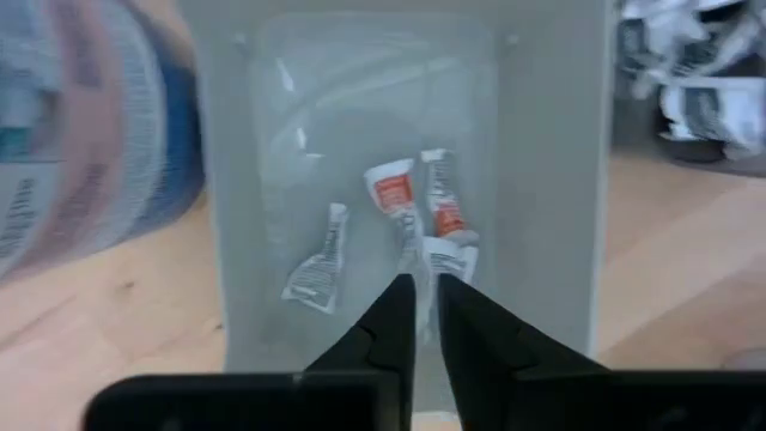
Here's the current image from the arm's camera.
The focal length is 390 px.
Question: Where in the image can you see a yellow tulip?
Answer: I don't see any yellow tulip in this image.

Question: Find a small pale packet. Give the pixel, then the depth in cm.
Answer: (421, 254), 20.0 cm

